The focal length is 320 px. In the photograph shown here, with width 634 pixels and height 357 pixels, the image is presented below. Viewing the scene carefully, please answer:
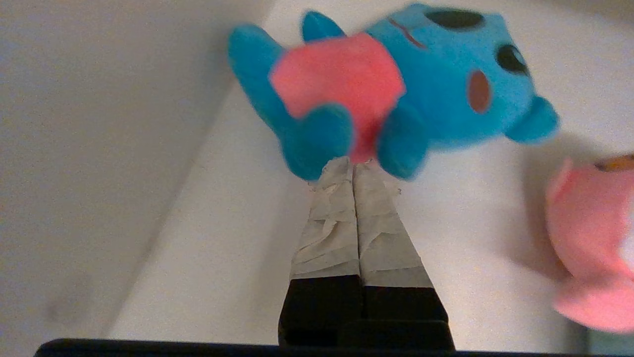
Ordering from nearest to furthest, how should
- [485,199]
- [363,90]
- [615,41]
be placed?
[363,90] → [485,199] → [615,41]

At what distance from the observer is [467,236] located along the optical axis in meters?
0.219

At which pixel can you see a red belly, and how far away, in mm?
[396,84], 168 mm

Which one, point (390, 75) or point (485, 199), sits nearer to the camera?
point (390, 75)

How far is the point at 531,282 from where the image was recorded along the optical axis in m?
0.210

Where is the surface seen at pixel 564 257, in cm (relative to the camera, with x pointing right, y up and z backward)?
(16.3, -5.0, -21.0)

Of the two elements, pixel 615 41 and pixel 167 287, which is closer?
pixel 167 287

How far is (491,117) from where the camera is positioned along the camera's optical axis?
0.572 ft

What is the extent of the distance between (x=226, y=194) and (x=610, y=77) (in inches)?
13.94

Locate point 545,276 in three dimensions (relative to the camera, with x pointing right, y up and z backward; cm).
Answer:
(15.2, -6.4, -21.2)

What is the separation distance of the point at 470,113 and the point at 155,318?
209 mm

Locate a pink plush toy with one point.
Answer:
[589, 238]

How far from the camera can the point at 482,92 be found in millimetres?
171

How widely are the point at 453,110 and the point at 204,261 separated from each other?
0.169m

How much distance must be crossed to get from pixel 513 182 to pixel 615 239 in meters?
0.069

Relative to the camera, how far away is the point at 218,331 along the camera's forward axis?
181 millimetres

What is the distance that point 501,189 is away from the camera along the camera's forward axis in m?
0.236

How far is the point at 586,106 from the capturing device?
276 millimetres

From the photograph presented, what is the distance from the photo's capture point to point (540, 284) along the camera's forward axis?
0.688 feet
